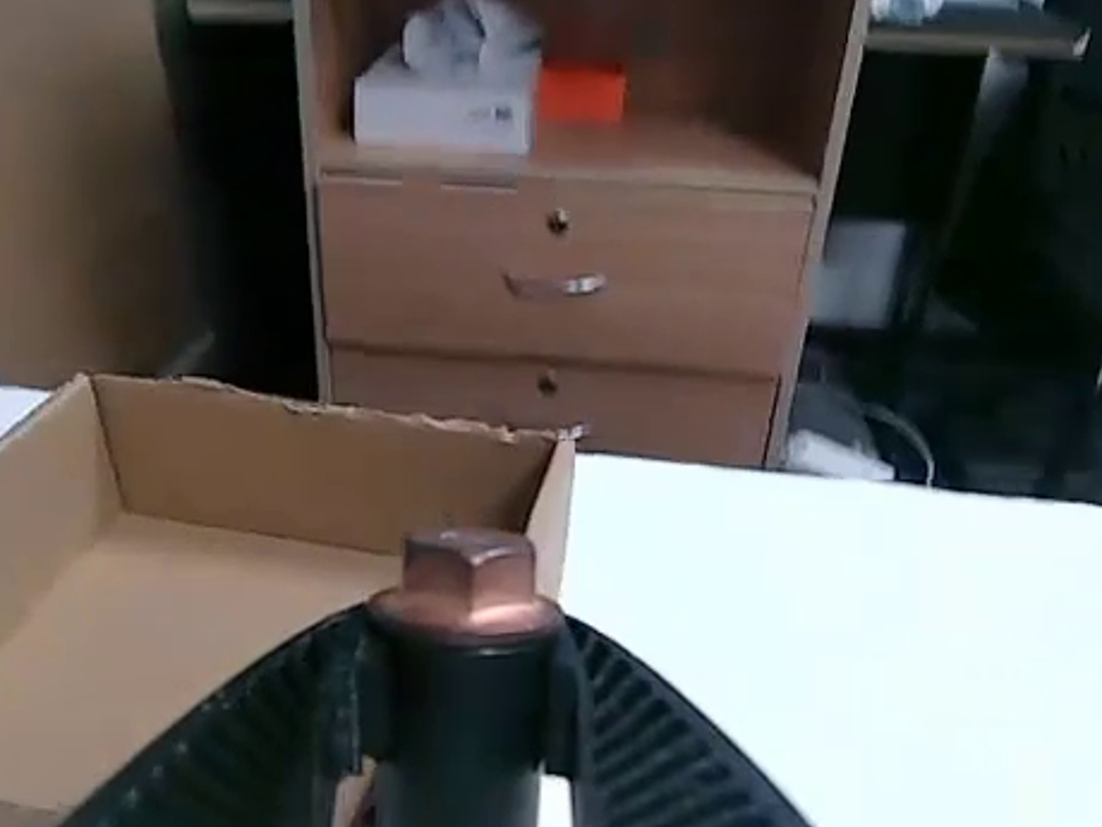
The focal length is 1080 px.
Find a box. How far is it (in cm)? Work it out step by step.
Position in the image: (401, 109)
Edge pixels: (353, 94), (532, 107)
Span in the image = sqrt((532 - 353)**2 + (107 - 94)**2) = 179 px
True span ~ 18.5 cm
Depth = focal length * true span / span in the image = 1080 * 18.5 / 179 = 111.6 cm
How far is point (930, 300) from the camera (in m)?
1.77
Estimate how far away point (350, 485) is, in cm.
33.0
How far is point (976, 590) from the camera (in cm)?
33.7
